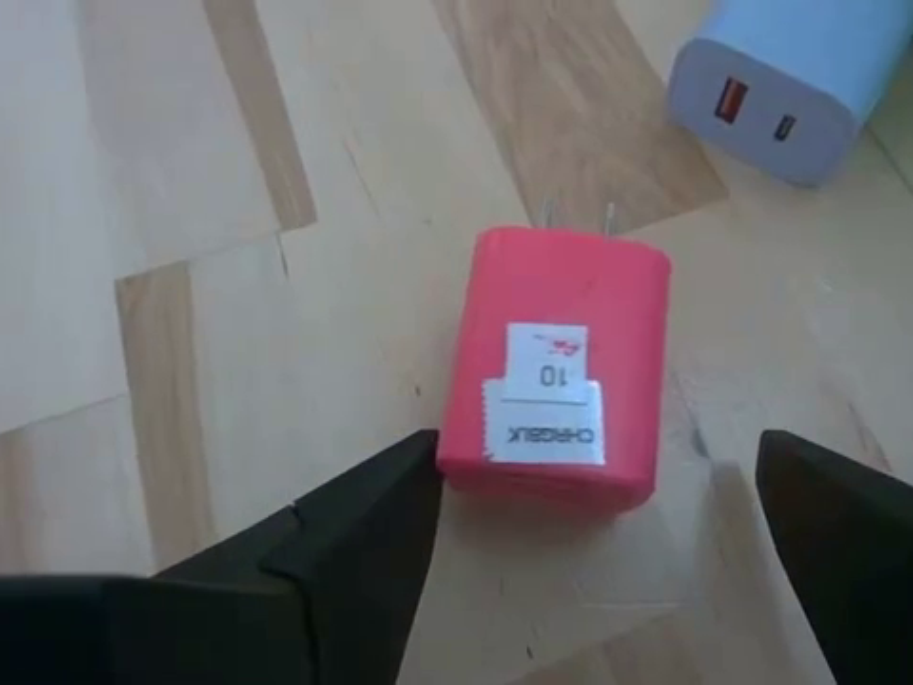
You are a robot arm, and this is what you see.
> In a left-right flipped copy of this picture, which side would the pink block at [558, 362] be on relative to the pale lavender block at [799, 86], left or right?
right
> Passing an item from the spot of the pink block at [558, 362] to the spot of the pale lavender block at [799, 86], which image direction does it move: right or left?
right
